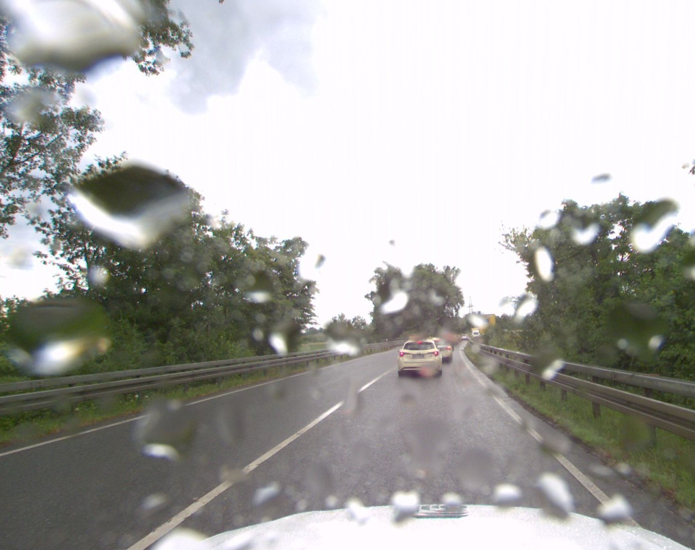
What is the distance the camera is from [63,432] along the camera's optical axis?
28.1 ft

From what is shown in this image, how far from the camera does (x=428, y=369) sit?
53.9 ft

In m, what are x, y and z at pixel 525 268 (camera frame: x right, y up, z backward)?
(10.47, 0.43, -25.09)

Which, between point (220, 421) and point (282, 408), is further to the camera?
point (282, 408)

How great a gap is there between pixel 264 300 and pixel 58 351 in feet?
46.0

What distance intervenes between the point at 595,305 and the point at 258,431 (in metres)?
11.7

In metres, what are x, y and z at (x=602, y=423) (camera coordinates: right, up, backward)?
(4.10, -2.31, -6.38)

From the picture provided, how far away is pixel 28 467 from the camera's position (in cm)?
607

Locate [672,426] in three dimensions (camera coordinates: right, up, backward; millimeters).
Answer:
(3442, -1558, -4080)

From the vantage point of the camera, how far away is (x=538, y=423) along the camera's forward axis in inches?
276

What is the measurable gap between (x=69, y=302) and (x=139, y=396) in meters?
7.67

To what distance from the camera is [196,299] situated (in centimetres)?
1953

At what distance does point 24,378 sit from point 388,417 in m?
7.21

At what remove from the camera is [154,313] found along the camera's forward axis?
1818 centimetres

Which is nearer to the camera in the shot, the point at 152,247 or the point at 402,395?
the point at 402,395

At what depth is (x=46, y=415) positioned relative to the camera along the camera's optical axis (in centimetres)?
1093

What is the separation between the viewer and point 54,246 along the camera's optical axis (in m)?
22.6

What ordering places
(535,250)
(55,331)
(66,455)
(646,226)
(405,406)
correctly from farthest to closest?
(535,250), (55,331), (646,226), (405,406), (66,455)

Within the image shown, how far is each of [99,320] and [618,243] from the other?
1875cm

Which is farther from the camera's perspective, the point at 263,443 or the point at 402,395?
the point at 402,395

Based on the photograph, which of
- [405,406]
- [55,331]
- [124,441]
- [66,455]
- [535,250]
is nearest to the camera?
[66,455]

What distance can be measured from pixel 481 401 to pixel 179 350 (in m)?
11.7

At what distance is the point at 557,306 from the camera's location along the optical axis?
19140 mm
